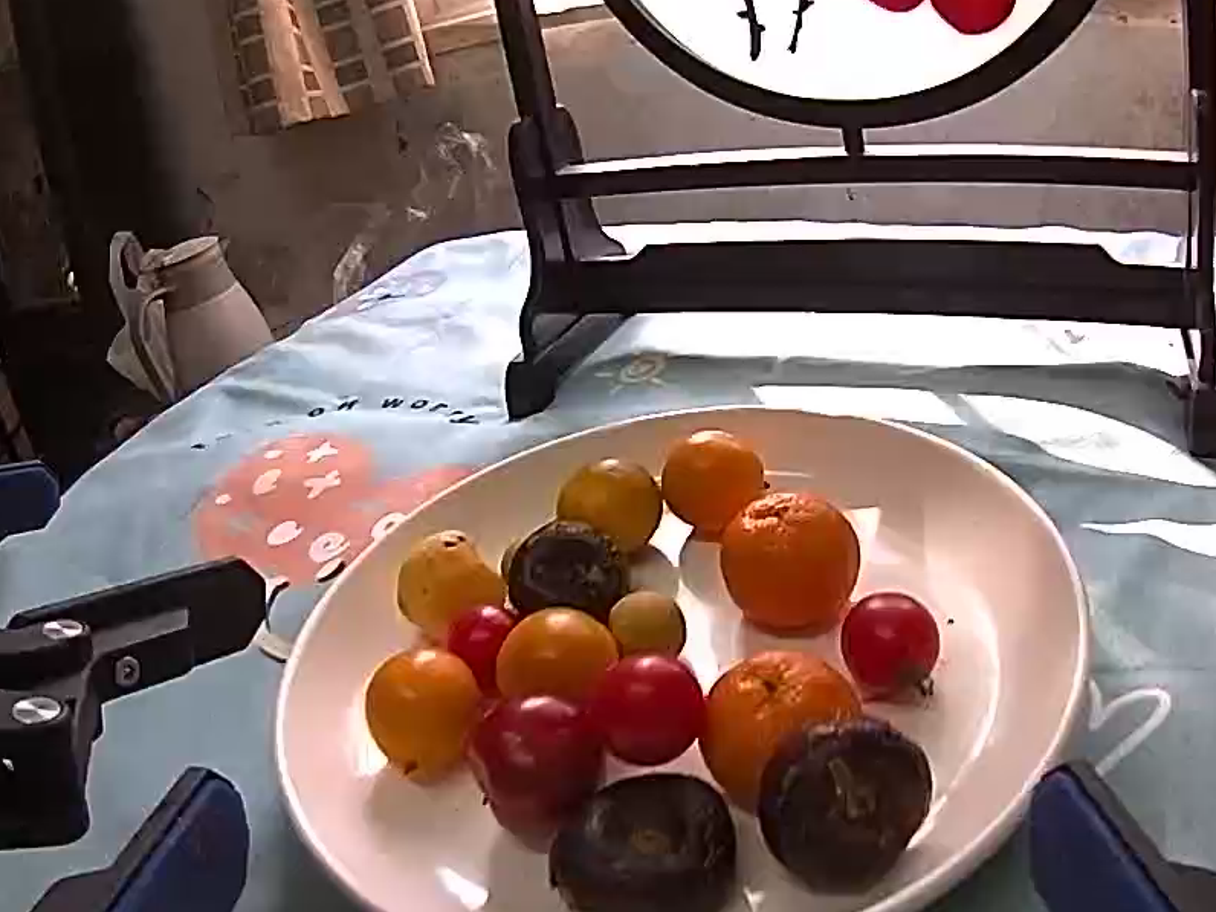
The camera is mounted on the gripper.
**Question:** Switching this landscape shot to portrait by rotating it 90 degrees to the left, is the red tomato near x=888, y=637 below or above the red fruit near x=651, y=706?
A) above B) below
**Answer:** A)

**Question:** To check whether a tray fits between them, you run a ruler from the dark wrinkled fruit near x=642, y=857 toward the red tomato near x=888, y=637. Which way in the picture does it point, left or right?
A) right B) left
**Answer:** A)

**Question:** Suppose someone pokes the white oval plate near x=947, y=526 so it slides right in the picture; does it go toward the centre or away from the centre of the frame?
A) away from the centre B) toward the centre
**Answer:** A)

